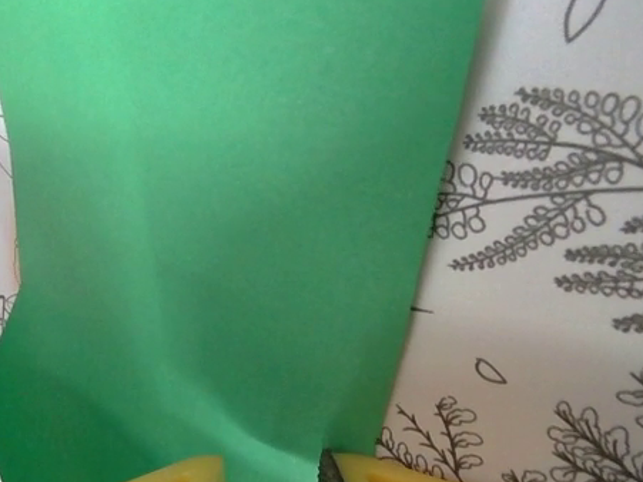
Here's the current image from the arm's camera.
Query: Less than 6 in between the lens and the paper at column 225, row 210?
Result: yes
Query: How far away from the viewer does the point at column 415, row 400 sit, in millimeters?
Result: approximately 80 mm
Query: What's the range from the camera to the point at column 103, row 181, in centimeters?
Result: approximately 10.2 cm
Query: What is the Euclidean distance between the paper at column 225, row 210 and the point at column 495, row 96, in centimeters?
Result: approximately 4.3 cm
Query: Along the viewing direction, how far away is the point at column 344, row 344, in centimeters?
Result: approximately 8.2 cm
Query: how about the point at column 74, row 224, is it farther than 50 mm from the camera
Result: yes
